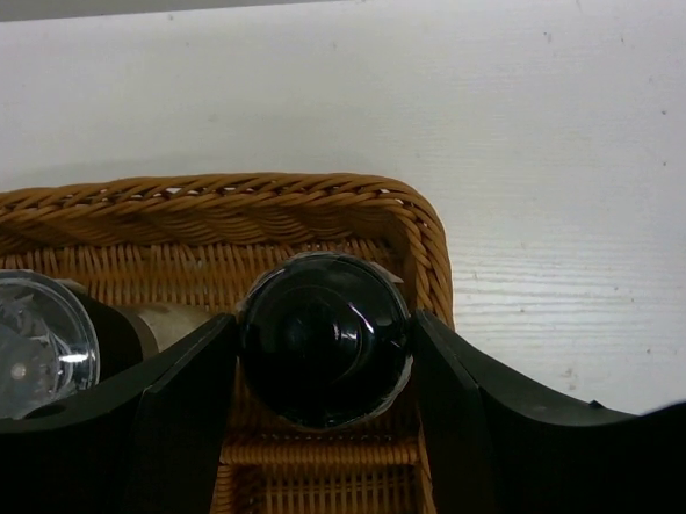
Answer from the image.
- Distance of the surface at (512, 106) from the lens?
- 282 mm
- Where in the image do you see the brown wicker tray, and how far from the camera (in mm)?
- (255, 196), 222 mm
